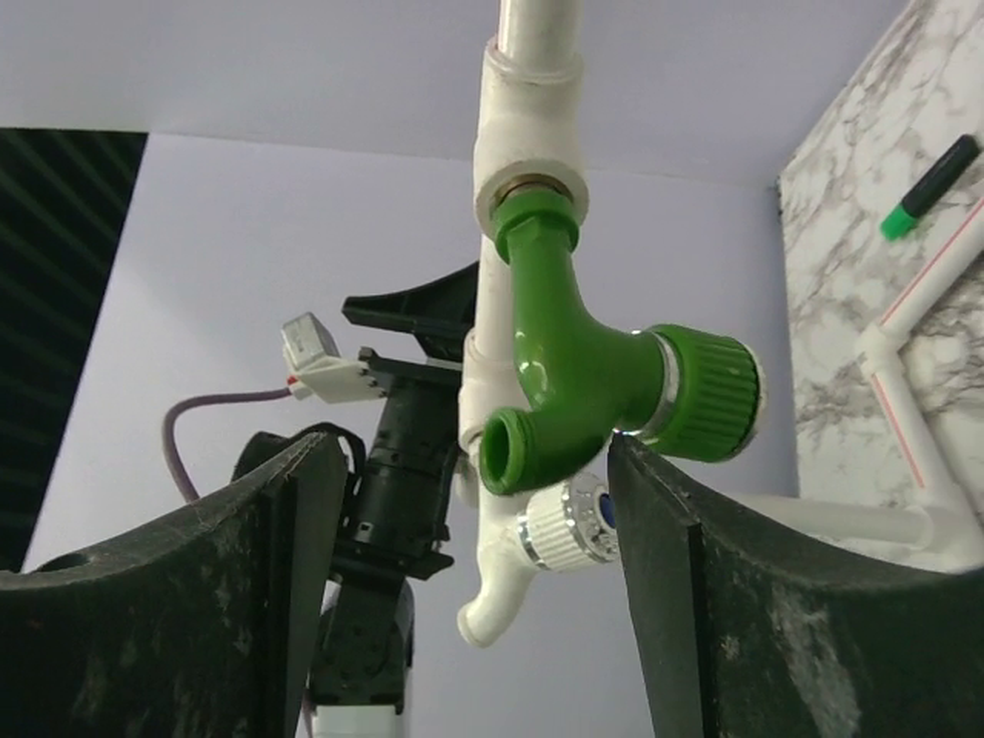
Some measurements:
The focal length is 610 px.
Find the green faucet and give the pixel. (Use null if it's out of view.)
575,362
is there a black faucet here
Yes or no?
no
